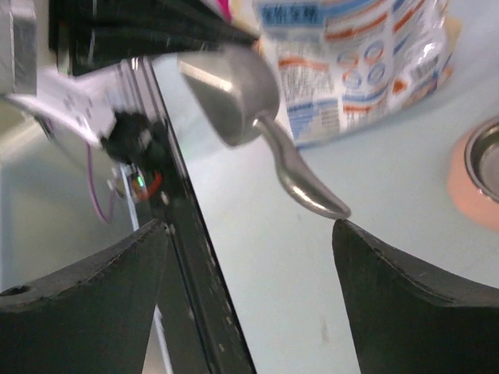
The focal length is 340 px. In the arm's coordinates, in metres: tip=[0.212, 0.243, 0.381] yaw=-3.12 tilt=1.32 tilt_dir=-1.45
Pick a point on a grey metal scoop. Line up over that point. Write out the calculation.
Grey metal scoop: at (227, 75)
Spot straight below the gripper: (348, 299)
Error right in the image ≈ -0.028 m
Error up in the image ≈ 0.120 m
Image right, in the arm's axes = (cos(yaw), sin(yaw)) = (cos(-3.12), sin(-3.12)) = (-1.000, -0.022)
Image up, in the arm's axes = (-sin(yaw), cos(yaw)) = (0.022, -1.000)
Move = error right * image right + error up * image up = -0.028 * (-1.000, -0.022) + 0.120 * (0.022, -1.000) = (0.031, -0.119) m
Goal = tip + move = (0.212, 0.243) + (0.031, -0.119) = (0.243, 0.124) m
Distance to move = sqrt(0.031^2 + (-0.119)^2) = 0.123 m
Already lined up (within 0.02 m)? 0.123 >= 0.02, so no
